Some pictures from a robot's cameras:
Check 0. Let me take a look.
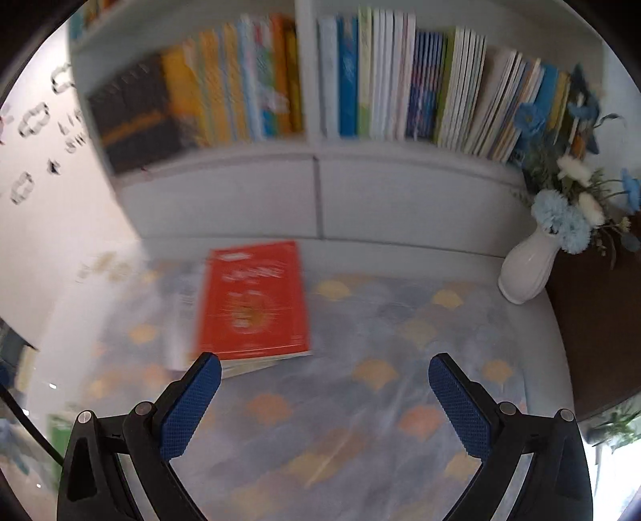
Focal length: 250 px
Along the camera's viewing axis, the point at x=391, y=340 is 33.6 cm out.
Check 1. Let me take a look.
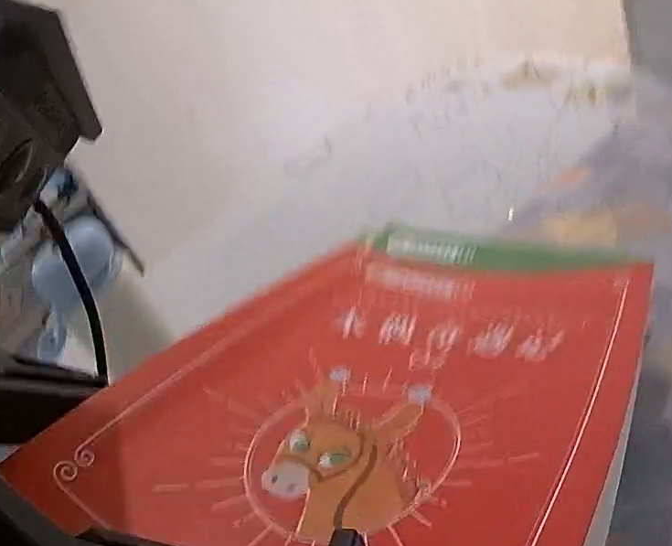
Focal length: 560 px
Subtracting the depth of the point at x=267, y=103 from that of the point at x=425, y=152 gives -97.2 cm.
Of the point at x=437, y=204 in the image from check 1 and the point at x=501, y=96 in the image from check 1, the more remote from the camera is the point at x=501, y=96 in the image from check 1.
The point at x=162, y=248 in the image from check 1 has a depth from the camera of 148.6 cm.
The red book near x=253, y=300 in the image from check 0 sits 37.2 cm from the camera.
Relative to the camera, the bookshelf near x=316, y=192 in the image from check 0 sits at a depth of 38.0 cm.
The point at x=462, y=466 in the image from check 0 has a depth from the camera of 20.7 cm.
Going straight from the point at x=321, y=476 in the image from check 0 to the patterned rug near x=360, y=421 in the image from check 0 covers 8.5 cm.
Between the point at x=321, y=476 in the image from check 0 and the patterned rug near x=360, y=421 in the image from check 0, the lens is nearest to the point at x=321, y=476 in the image from check 0.
